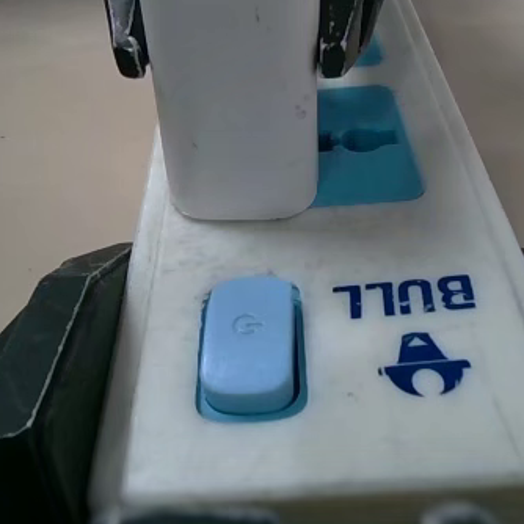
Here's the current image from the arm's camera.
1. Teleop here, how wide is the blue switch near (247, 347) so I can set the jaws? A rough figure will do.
12mm.
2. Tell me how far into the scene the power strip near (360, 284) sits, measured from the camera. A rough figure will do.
81mm.
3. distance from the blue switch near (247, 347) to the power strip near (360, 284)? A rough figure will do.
18mm.
